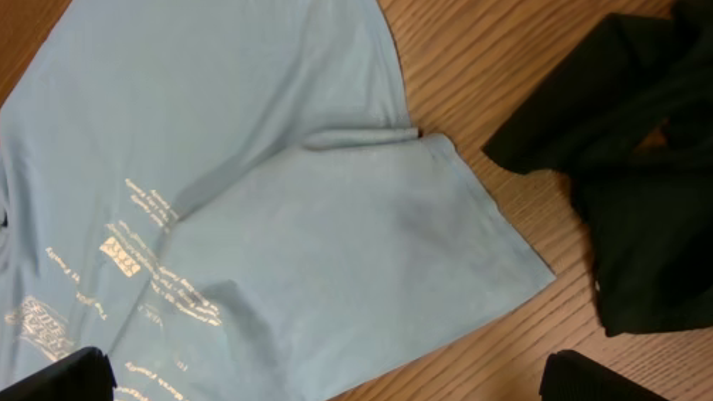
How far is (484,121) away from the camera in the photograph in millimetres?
340

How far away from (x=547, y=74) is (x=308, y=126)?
0.578 feet

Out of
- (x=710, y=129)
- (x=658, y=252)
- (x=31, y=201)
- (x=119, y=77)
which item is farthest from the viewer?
(x=31, y=201)

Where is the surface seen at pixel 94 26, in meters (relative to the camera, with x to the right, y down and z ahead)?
(-0.220, -0.146, 0.371)

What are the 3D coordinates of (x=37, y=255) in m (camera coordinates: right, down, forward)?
(-0.314, 0.054, 0.429)

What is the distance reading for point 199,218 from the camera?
0.39 meters

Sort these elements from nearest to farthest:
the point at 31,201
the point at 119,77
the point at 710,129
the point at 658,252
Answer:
the point at 710,129 < the point at 658,252 < the point at 119,77 < the point at 31,201

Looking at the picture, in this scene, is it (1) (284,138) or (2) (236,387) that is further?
(2) (236,387)

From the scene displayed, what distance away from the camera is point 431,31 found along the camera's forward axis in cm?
33.3

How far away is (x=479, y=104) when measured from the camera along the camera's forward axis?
0.34 metres

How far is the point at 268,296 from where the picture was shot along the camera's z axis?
15.68 inches

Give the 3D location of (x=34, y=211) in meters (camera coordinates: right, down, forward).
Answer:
(-0.309, 0.011, 0.419)

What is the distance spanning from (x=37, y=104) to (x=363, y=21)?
0.30 m

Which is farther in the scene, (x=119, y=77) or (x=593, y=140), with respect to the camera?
(x=119, y=77)

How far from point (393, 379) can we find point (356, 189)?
0.17 metres

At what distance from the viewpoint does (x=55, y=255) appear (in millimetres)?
426

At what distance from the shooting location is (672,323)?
33.7cm

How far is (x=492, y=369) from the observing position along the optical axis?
381 millimetres

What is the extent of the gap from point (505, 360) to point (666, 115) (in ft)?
0.70

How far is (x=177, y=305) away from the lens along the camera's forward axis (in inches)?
16.36

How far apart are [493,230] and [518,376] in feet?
0.41

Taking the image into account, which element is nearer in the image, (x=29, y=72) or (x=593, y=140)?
(x=593, y=140)

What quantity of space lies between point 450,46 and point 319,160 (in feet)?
0.42
